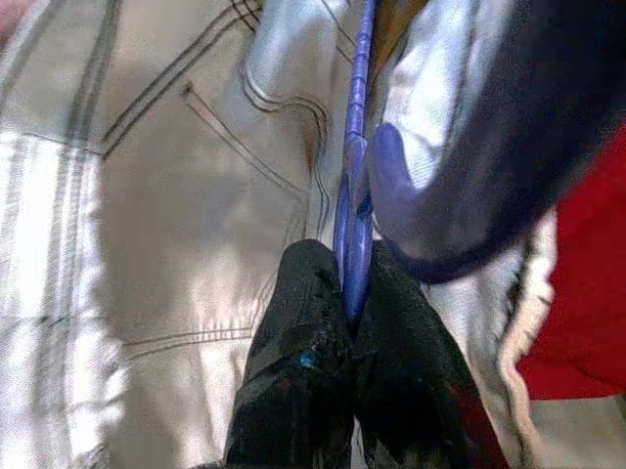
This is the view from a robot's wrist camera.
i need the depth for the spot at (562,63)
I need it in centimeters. ~4.5 cm.
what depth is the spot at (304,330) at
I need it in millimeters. ~62 mm.
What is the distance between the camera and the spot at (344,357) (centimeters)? ~6.3 cm.
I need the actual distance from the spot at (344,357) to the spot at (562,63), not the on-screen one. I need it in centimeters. ~4.9 cm.
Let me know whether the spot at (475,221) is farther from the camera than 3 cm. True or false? True.
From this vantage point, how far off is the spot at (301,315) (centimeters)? ~6.5 cm.
